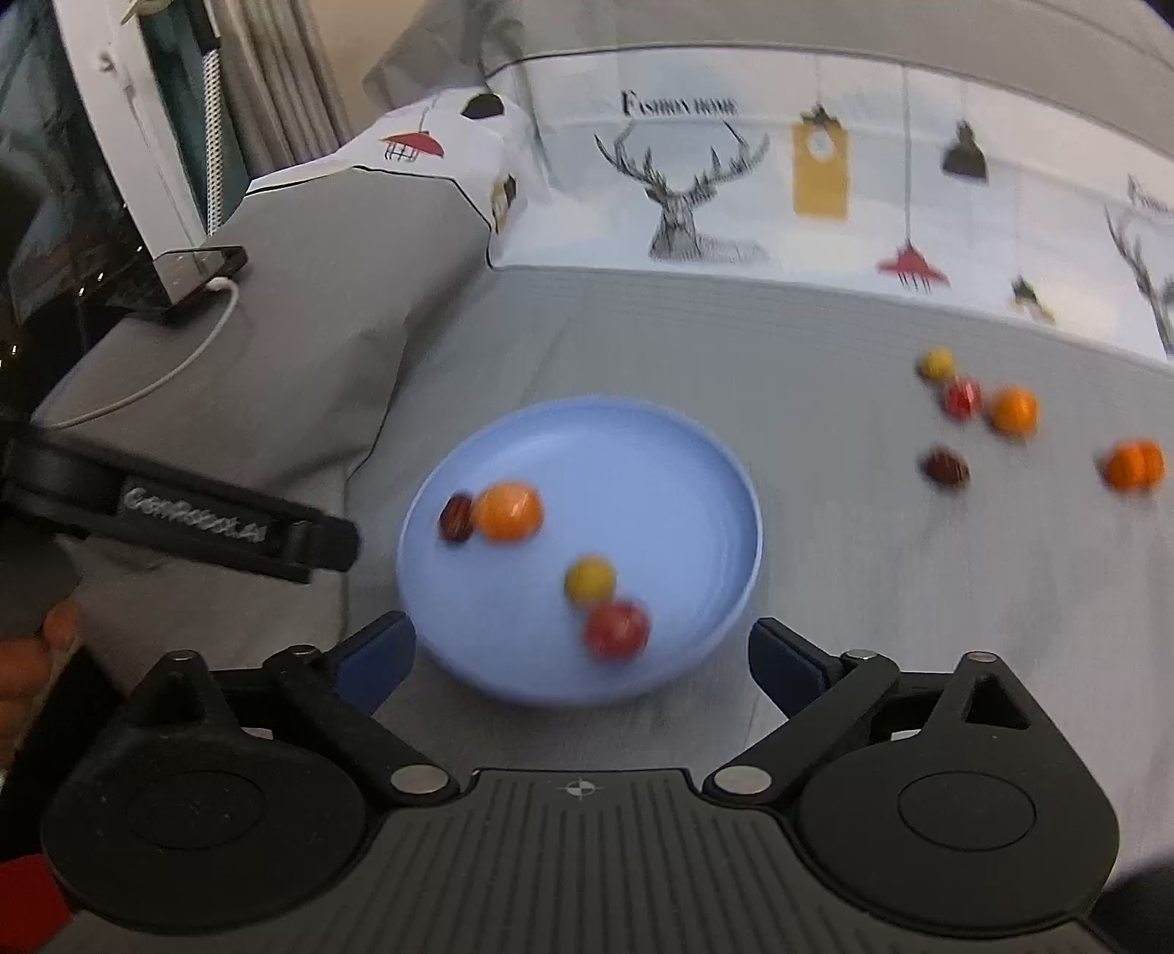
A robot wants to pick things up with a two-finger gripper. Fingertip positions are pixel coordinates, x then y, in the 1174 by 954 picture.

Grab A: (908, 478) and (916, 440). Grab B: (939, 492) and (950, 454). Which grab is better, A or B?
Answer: B

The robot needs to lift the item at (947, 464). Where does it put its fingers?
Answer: [[934, 445], [956, 502]]

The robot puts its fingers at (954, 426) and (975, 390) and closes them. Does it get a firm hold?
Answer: Yes

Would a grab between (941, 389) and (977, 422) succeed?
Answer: Yes

